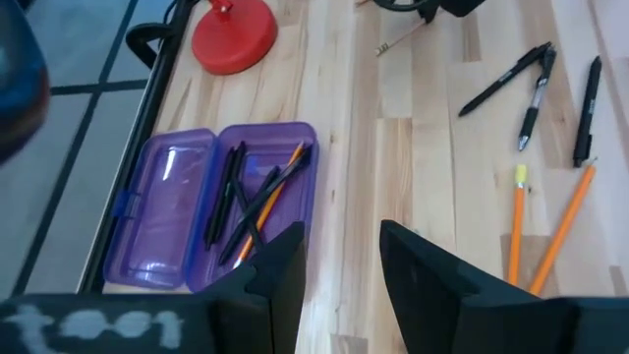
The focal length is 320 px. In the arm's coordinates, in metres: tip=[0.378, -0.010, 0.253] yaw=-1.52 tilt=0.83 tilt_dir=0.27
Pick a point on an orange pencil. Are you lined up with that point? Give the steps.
Orange pencil: pixel (591, 170)
Spot straight below the gripper: (383, 303)
Error right in the picture ≈ 0.225 m
Error up in the picture ≈ 0.123 m
Picture right, in the arm's axes = (cos(yaw), sin(yaw)) = (cos(-1.52), sin(-1.52)) = (0.051, -0.999)
Picture up, in the arm's axes = (-sin(yaw), cos(yaw)) = (0.999, 0.051)
Move = error right × picture right + error up × picture up = 0.225 × (0.051, -0.999) + 0.123 × (0.999, 0.051) = (0.134, -0.219) m
Goal = tip + move = (0.378, -0.010) + (0.134, -0.219) = (0.512, -0.229) m
Distance to move = √(0.134² + (-0.219)²) = 0.257 m
Lined up (within 0.02 m)? 0.257 ≥ 0.02, so no
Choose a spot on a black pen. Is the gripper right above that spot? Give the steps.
Black pen: pixel (584, 137)
Spot straight below the gripper: (383, 303)
Error right in the picture ≈ 0.227 m
Error up in the picture ≈ 0.159 m
Picture right, in the arm's axes = (cos(yaw), sin(yaw)) = (cos(-1.52), sin(-1.52)) = (0.051, -0.999)
Picture up, in the arm's axes = (-sin(yaw), cos(yaw)) = (0.999, 0.051)
Move = error right × picture right + error up × picture up = 0.227 × (0.051, -0.999) + 0.159 × (0.999, 0.051) = (0.170, -0.219) m
Goal = tip + move = (0.378, -0.010) + (0.170, -0.219) = (0.548, -0.229) m
Distance to move = √(0.170² + (-0.219)²) = 0.277 m
Lined up (within 0.02 m)? 0.277 ≥ 0.02, so no
